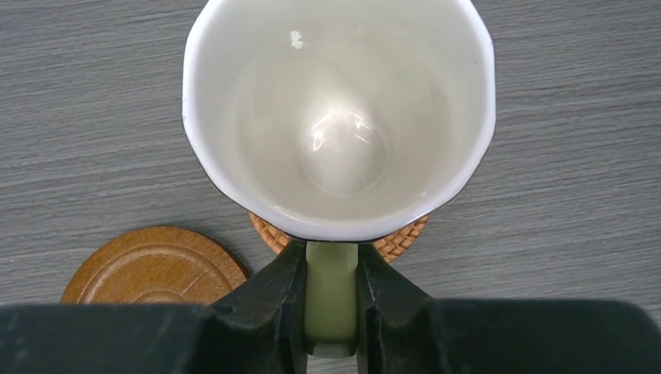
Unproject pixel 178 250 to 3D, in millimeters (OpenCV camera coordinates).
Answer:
(-82, 34, 204)

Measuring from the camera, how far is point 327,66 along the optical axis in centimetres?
12.9

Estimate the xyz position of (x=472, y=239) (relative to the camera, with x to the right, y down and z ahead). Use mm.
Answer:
(79, 29, 206)

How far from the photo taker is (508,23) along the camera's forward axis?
23.1cm

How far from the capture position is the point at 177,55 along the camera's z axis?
9.29 inches

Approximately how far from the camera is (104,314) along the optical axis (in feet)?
0.108

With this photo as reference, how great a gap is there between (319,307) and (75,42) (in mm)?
243

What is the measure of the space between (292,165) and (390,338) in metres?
0.086

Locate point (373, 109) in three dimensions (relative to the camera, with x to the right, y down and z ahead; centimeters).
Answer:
(1.6, -2.8, 13.7)

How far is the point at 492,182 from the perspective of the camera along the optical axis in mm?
211

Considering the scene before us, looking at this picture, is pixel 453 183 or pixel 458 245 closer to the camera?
pixel 453 183

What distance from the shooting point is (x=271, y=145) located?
0.420 feet

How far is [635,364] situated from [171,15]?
0.276 meters

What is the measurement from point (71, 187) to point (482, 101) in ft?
0.757

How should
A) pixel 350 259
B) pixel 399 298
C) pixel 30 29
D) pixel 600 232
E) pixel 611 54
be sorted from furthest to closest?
pixel 30 29 > pixel 611 54 > pixel 600 232 > pixel 350 259 > pixel 399 298

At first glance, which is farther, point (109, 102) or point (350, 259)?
point (109, 102)

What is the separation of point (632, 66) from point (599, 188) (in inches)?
3.16

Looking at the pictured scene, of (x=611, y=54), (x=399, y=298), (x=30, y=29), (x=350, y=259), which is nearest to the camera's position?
(x=399, y=298)

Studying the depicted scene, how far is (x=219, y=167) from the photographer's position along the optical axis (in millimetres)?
95

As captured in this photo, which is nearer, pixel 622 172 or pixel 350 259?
pixel 350 259

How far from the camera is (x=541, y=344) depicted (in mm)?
30

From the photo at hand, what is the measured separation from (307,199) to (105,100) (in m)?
0.175

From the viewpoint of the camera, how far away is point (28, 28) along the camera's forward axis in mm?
244
